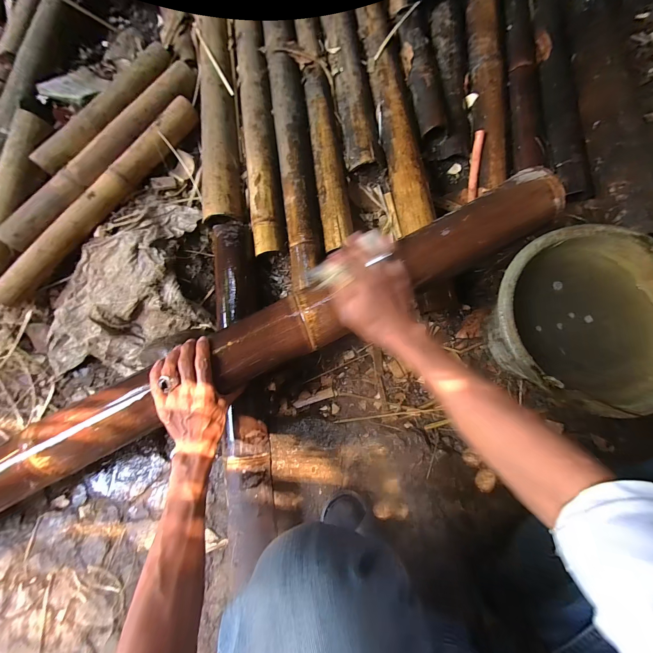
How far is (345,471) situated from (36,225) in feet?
2.607

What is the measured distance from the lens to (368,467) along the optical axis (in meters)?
0.550

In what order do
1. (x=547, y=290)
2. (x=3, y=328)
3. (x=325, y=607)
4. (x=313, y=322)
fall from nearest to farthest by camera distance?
(x=325, y=607) < (x=313, y=322) < (x=547, y=290) < (x=3, y=328)

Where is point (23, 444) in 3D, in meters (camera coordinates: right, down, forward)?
(-0.458, 0.177, 0.437)

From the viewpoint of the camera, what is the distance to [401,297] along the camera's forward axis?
397mm

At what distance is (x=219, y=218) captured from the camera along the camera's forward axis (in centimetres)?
60.7

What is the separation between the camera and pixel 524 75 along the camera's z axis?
2.190 ft

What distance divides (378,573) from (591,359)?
475 mm

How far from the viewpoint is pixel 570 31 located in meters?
0.674

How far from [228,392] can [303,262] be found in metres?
0.279

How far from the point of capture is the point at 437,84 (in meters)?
0.648

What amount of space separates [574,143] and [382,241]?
58.7cm

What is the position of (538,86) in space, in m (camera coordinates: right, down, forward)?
(0.495, -0.560, 0.677)

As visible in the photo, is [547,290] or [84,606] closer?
[547,290]

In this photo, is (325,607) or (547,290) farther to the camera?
(547,290)

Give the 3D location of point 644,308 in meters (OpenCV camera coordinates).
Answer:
(0.516, -0.029, 0.470)

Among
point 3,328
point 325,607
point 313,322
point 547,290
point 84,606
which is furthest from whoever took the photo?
point 3,328

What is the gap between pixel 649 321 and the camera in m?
0.465

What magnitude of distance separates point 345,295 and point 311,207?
0.292m

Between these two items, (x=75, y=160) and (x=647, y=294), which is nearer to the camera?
(x=647, y=294)

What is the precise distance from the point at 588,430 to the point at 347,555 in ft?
1.983

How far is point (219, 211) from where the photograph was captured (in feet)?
1.898

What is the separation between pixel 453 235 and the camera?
438 mm
